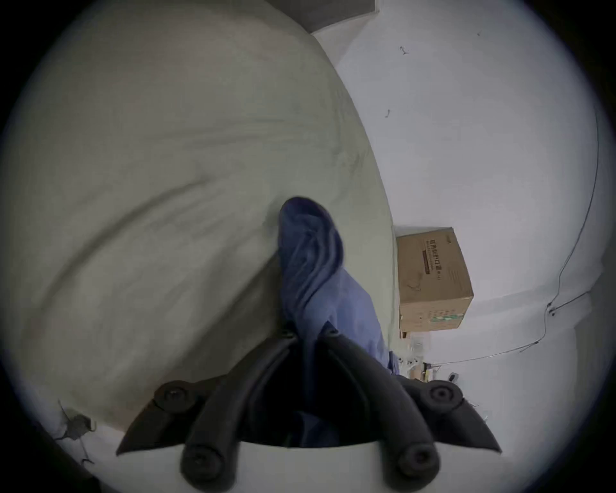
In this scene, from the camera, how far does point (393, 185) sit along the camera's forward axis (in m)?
1.080

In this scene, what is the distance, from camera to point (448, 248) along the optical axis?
3.481ft

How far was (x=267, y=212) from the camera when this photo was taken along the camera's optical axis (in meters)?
0.120

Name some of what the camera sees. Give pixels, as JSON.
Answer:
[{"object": "cloth", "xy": [312, 261]}]

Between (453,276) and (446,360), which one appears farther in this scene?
(446,360)

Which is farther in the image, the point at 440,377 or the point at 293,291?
the point at 440,377

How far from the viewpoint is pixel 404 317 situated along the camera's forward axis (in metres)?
1.095

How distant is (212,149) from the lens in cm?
8.4

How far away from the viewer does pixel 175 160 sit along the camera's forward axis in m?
0.065

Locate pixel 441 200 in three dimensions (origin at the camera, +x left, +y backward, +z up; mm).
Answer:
(-926, -1024, 329)

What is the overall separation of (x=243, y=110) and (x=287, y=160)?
5.9cm

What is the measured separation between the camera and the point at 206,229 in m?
0.080

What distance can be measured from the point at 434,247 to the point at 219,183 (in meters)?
1.423

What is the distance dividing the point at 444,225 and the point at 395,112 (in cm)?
90.5

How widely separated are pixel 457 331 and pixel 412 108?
2717 mm

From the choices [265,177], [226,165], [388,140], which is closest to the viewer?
[226,165]

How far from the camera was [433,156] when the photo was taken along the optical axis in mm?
844

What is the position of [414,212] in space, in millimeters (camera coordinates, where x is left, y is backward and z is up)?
(-773, -1170, 255)
